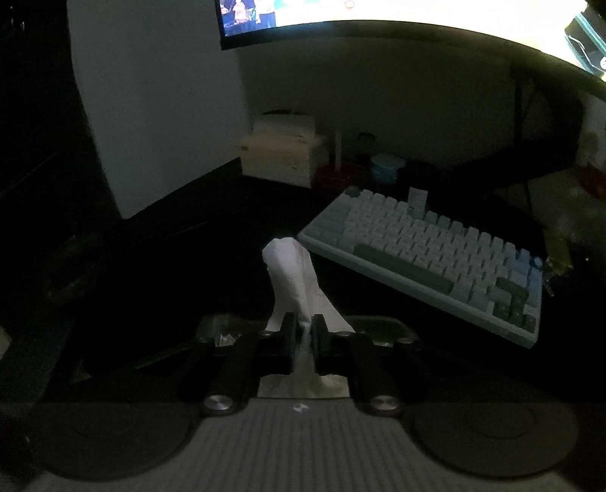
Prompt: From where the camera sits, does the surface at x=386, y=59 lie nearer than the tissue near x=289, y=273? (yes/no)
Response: No

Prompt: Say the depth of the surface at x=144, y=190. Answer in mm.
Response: Roughly 1026 mm.

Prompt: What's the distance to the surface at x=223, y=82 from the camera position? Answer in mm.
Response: 656 mm or so.

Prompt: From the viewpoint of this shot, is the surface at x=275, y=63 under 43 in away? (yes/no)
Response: Yes

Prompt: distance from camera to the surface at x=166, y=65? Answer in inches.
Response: 27.8 in.

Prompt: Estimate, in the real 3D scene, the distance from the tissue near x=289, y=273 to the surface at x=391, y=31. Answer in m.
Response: My estimate is 0.224 m.

